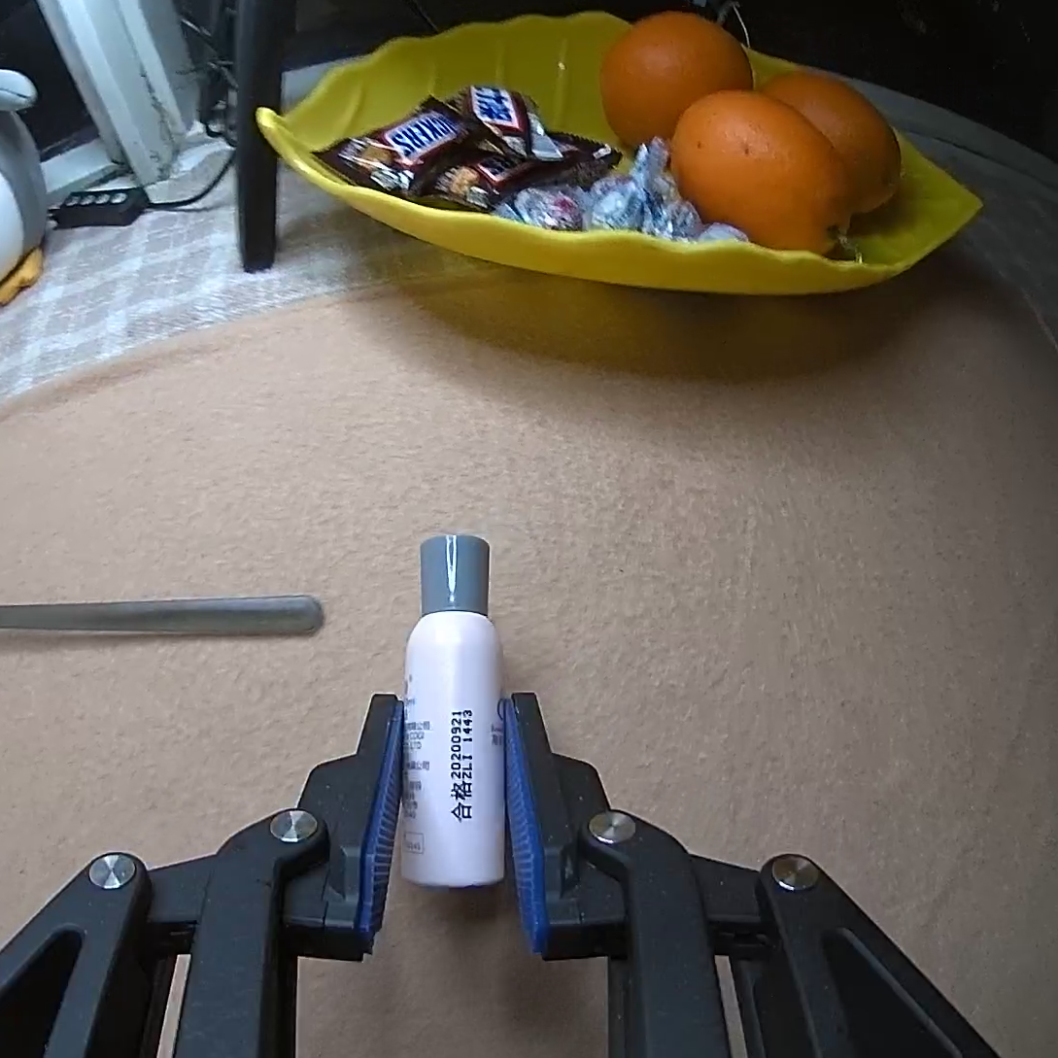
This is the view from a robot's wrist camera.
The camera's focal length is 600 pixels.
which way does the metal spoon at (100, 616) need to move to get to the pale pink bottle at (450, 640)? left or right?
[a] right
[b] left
[a] right
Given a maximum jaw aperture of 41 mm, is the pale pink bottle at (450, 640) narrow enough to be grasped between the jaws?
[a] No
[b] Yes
[b] Yes
